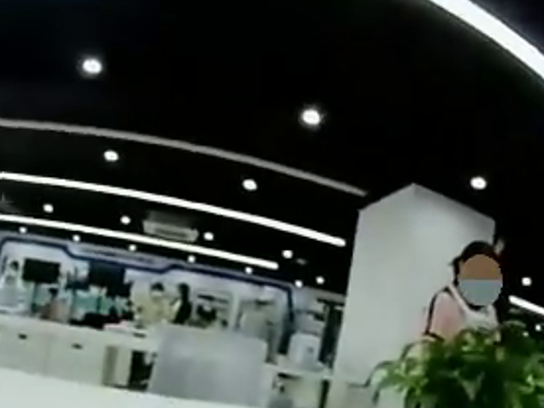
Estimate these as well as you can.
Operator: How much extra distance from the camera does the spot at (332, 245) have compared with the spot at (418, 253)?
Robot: That's about 2.00 m.
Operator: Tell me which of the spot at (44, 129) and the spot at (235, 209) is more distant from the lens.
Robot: The spot at (235, 209), by depth.
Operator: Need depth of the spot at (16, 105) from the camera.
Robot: I'd estimate 3.21 m.
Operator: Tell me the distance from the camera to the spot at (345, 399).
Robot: Somewhere near 3.14 m.
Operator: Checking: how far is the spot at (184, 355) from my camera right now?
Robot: It's 1.60 m away.
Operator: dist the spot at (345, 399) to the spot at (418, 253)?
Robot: approx 1.35 m
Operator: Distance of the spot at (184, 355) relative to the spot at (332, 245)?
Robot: About 3.72 m.
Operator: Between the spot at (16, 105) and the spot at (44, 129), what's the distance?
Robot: ~0.46 m
